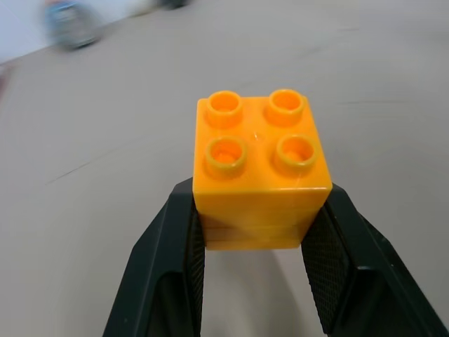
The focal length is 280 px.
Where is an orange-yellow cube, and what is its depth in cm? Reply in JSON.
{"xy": [262, 184], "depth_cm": 6.7}
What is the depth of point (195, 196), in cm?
6.8
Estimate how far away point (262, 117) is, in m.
0.078
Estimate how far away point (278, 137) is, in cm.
7.4
